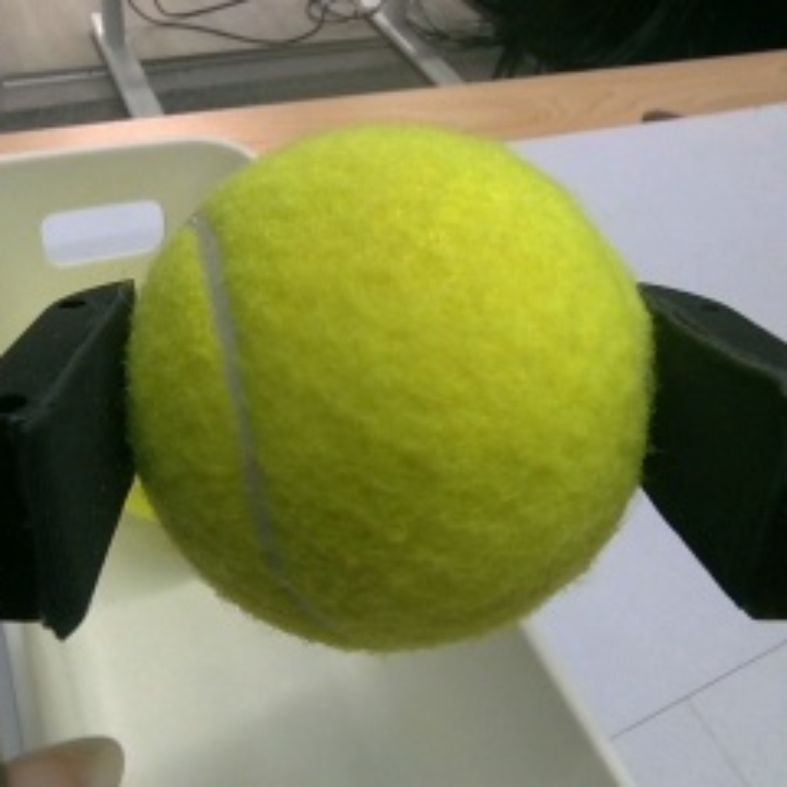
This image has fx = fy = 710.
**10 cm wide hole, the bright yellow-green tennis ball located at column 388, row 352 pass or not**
Yep.

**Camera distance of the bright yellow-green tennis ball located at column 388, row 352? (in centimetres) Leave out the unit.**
6.1

